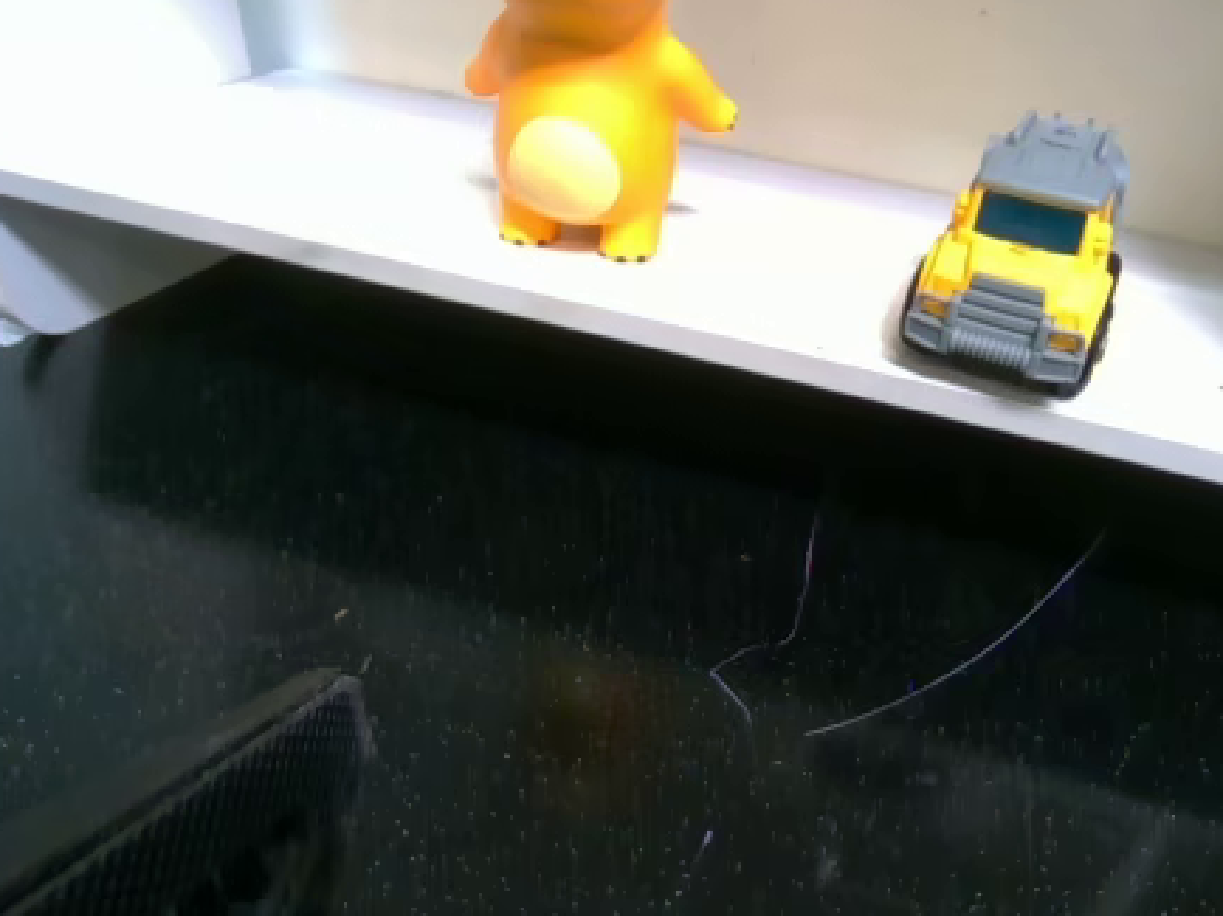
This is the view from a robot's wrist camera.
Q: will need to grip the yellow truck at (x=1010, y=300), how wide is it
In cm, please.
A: ~5.3 centimeters
